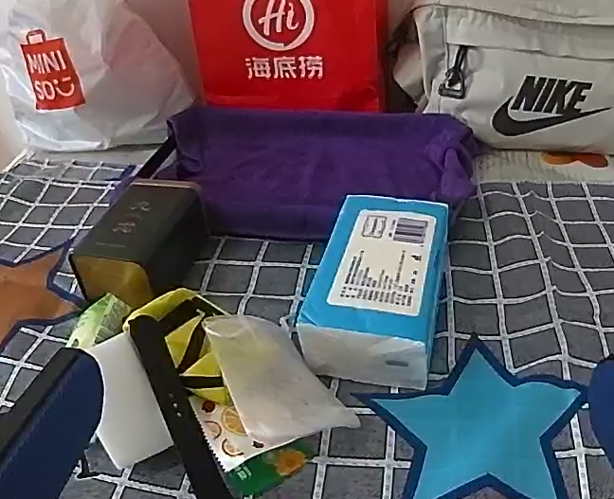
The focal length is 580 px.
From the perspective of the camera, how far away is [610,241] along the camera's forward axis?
0.51 meters

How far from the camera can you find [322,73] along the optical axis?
0.67 metres

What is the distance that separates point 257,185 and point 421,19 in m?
0.27

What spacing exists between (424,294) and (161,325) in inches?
7.50

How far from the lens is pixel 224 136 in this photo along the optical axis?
715 millimetres

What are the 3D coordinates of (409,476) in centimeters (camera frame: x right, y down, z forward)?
(6.3, 14.6, 34.9)

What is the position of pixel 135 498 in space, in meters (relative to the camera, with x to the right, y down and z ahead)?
(-0.113, 0.166, 0.349)

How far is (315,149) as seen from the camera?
67.9 cm

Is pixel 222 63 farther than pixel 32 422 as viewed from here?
Yes

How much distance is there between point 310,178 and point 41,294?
1.011 feet

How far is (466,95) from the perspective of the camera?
0.64m

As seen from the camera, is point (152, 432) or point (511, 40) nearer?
point (152, 432)

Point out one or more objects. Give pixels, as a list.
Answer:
- clear pouch [273,377]

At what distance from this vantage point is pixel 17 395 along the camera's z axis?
416mm

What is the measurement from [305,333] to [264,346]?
29 millimetres

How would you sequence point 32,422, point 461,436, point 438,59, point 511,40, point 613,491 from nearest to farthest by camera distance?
point 32,422, point 613,491, point 461,436, point 511,40, point 438,59

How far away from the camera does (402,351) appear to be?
1.258 ft

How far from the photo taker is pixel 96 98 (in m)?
0.66
